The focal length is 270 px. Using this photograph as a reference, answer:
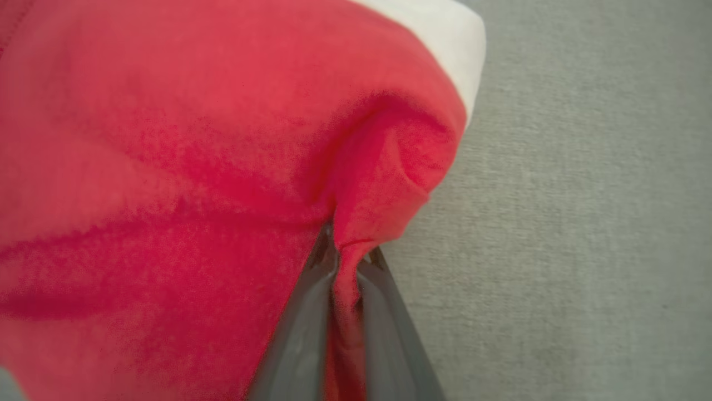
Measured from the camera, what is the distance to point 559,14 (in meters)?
0.138

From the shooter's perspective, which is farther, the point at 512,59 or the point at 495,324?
the point at 512,59

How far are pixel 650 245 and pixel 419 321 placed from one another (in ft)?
0.355

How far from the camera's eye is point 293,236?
0.099m

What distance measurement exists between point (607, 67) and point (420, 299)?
15.2cm

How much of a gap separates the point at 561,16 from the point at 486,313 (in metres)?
0.159

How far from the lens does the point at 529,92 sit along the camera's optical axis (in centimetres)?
12.4

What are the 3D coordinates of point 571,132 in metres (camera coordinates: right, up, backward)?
(0.097, 0.040, -0.120)

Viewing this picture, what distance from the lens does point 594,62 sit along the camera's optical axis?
131 mm

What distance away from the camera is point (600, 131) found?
0.399 ft

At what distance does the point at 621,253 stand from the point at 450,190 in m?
0.078

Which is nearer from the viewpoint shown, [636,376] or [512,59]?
[636,376]

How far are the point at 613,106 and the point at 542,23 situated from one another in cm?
5.5

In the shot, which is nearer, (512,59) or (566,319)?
(566,319)

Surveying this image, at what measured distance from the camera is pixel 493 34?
0.131 m

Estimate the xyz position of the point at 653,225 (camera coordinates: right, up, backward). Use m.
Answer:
(0.132, -0.002, -0.114)

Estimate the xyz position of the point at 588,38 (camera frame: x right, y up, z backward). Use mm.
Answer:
(121, 96, -135)

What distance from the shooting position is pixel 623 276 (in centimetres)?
10.9

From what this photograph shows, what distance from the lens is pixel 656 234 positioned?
113mm

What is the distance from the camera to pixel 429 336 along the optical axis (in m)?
0.101

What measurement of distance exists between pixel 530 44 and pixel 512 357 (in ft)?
0.475
